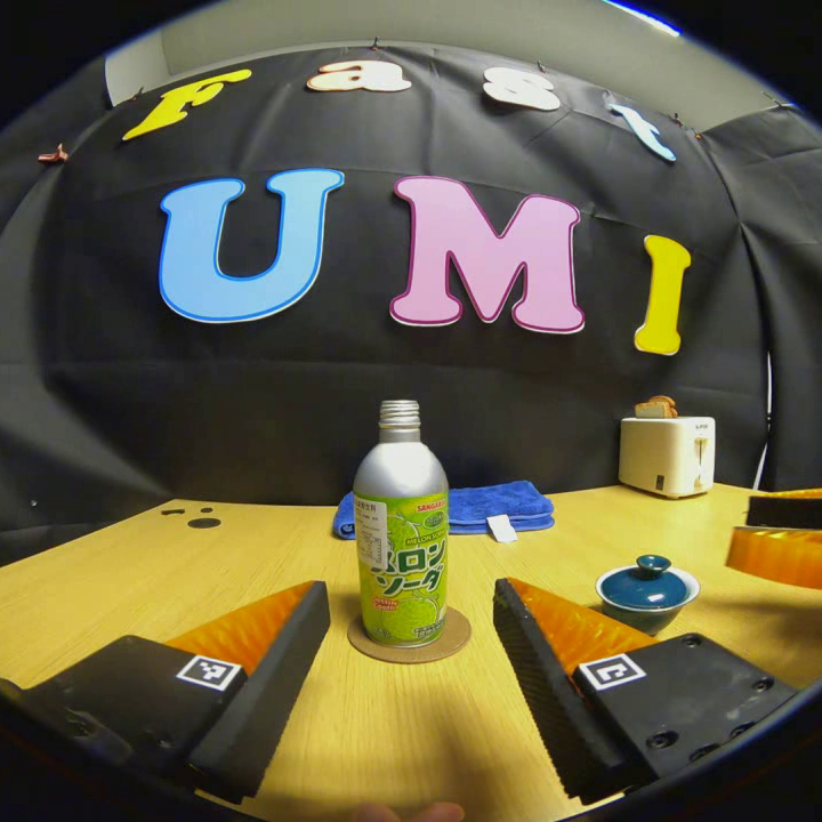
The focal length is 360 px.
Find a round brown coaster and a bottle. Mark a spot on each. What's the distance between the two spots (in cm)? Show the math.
Round brown coaster: pixel (444, 646), depth ≈ 20.5 cm
Bottle: pixel (399, 486), depth ≈ 20.0 cm
Gap across the image ≈ 14.0 cm
Depth gap = 20.5 - 20.0 = 0.5 cm
Straight-line distance = √(gap across the image² + depth gap²) = √(14.0² + 0.5²) = 14.0 cm
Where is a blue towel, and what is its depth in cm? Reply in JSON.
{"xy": [475, 504], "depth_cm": 50.1}
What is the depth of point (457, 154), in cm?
46.1
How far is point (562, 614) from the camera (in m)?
0.099
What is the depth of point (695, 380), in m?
0.583
